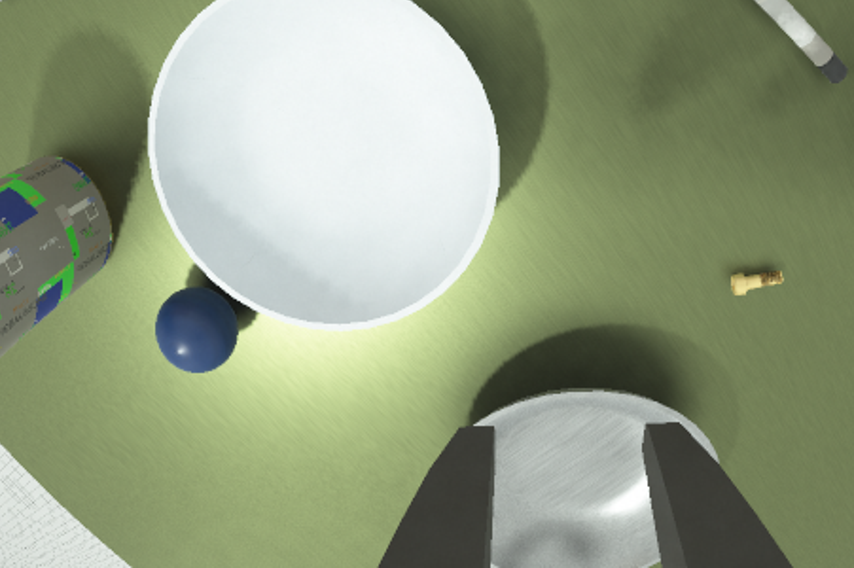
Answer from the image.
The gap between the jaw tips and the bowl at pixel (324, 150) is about 0.156 m.
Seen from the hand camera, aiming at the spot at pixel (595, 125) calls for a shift up.
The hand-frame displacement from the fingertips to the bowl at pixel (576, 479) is 0.017 m to the right, 0.139 m down and 0.118 m forward.
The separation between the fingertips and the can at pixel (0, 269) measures 0.216 m.
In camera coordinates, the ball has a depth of 0.240 m.
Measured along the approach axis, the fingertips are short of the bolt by 0.116 m.
